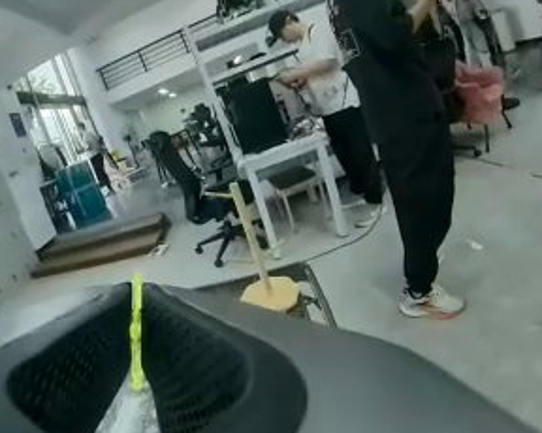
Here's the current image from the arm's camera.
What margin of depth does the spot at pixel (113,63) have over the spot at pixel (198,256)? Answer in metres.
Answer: The gap is 1.83 metres.
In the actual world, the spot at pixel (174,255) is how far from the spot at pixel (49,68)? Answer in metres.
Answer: Just about 4.68 metres.
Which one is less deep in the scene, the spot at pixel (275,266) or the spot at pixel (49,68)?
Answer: The spot at pixel (275,266) is closer.
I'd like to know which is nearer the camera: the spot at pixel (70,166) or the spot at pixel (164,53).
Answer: The nearer one is the spot at pixel (70,166).
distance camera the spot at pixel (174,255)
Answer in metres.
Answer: 2.60 metres or so.
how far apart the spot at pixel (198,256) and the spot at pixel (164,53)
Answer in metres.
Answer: Looks like 4.13 metres.
